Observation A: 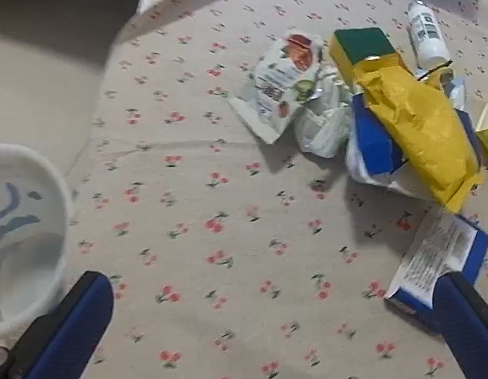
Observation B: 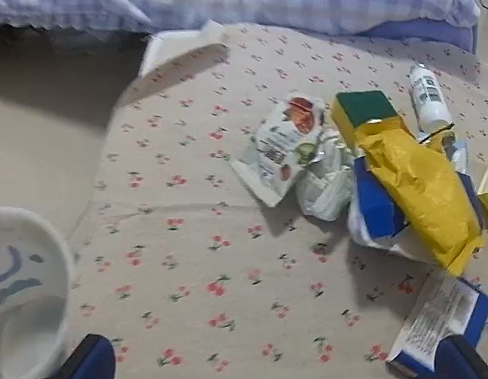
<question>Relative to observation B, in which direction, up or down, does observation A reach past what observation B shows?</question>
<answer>down</answer>
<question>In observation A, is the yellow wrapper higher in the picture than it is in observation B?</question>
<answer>yes</answer>
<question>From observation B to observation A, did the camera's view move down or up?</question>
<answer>down</answer>
